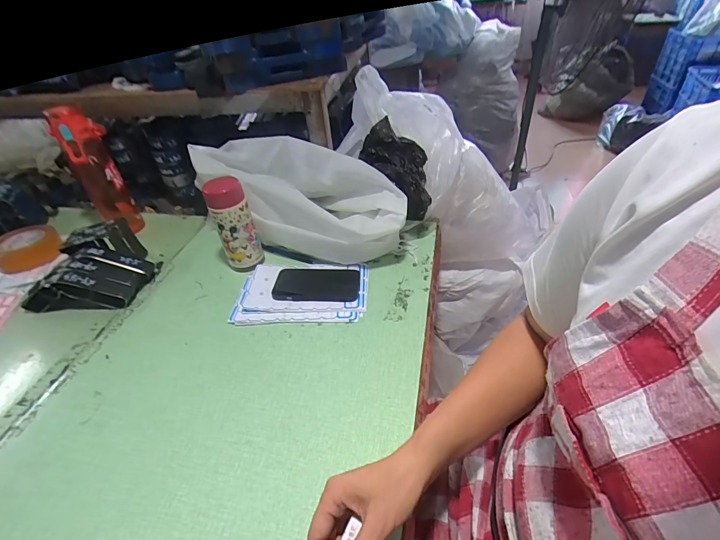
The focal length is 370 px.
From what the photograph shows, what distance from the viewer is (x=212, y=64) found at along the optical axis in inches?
24.51

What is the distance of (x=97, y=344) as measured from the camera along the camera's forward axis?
1.931 feet

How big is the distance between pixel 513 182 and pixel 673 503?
2.065 metres

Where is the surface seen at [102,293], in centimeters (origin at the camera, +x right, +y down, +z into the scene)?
(-43.9, 4.0, 63.0)

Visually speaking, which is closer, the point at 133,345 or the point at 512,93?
the point at 133,345

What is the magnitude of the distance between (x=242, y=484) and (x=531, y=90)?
1741 mm

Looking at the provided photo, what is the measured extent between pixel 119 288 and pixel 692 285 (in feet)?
2.467

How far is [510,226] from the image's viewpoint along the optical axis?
0.800 meters

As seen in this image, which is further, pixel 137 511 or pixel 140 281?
pixel 140 281

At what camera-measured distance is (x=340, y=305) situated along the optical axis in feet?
1.996

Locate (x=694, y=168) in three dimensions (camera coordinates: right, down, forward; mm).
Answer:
(180, -55, 200)

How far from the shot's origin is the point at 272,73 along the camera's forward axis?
0.650 meters

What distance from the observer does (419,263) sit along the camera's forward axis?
679 millimetres

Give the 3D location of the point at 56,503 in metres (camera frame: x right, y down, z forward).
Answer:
(-0.340, 0.262, 0.415)

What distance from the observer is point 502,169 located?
2.223 meters

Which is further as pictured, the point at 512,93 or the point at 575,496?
the point at 512,93

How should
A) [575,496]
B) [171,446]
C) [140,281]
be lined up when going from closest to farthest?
[575,496] < [171,446] < [140,281]

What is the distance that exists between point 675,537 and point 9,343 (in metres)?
0.839

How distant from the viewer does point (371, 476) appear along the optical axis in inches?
12.97

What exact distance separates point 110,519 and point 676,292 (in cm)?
54.6

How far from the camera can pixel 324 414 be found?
18.41 inches

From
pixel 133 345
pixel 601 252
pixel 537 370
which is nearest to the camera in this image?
pixel 601 252

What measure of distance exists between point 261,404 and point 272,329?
129 mm
